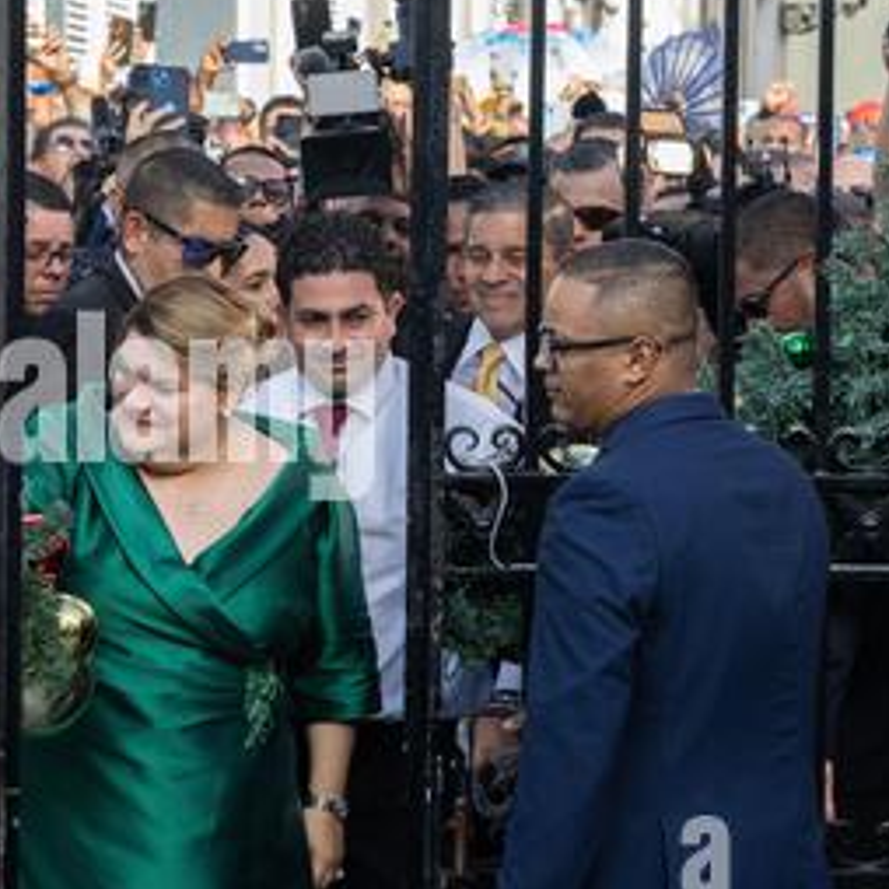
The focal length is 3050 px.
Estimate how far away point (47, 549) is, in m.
5.67
